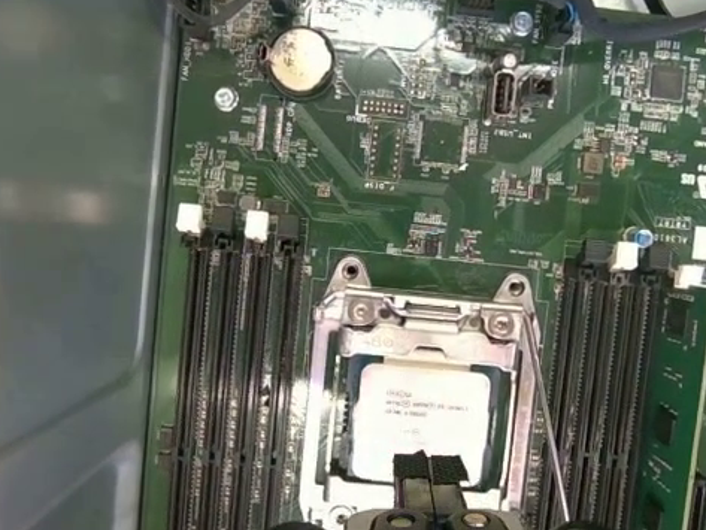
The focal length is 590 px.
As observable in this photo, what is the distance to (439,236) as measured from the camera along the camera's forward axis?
200 millimetres

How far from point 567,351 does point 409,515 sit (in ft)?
0.338

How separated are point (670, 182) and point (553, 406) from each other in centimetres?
8.7

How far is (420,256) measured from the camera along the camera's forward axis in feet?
0.657

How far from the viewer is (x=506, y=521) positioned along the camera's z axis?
114 mm

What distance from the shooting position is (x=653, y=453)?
0.190 metres

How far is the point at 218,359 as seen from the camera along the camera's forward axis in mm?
203

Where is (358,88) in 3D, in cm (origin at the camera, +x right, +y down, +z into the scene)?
(0.2, -5.9, 19.8)

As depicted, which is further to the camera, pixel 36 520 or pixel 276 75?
pixel 276 75

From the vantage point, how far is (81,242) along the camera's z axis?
0.154 m

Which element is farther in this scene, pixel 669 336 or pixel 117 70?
pixel 669 336

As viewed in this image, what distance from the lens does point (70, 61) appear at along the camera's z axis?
138 millimetres

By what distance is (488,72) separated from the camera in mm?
195

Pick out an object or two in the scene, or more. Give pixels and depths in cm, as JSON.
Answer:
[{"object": "cpu", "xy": [417, 403], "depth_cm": 19.5}]

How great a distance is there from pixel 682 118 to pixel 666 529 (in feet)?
0.443

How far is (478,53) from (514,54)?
0.012 meters

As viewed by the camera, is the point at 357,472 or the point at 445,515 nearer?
the point at 445,515

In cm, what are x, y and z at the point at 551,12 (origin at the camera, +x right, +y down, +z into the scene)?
(6.7, -8.5, 19.3)
